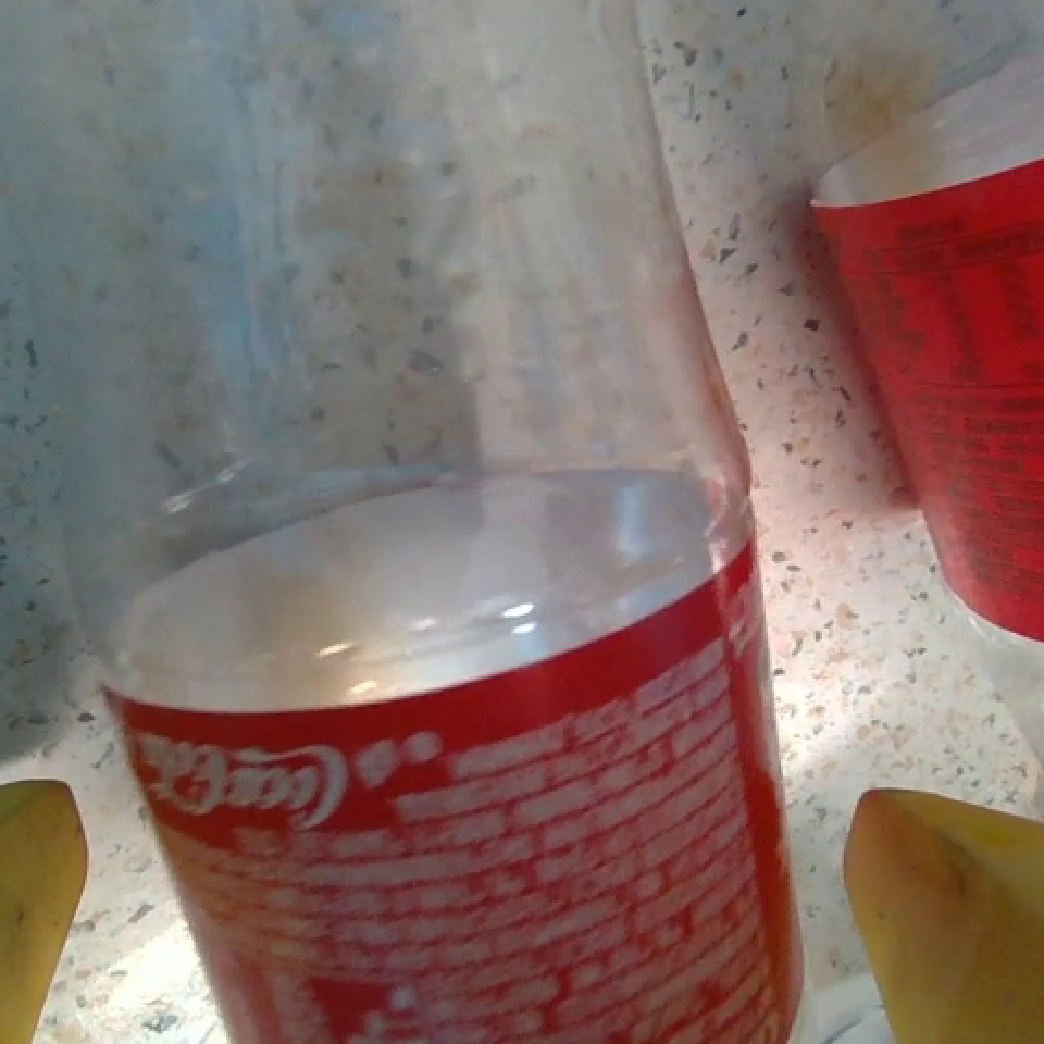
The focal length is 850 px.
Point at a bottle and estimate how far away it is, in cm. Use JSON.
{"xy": [399, 436], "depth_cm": 11.3}
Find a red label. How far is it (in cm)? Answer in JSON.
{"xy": [999, 288], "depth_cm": 9.1}
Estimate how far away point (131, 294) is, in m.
0.099
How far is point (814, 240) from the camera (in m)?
0.130
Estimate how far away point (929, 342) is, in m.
0.102
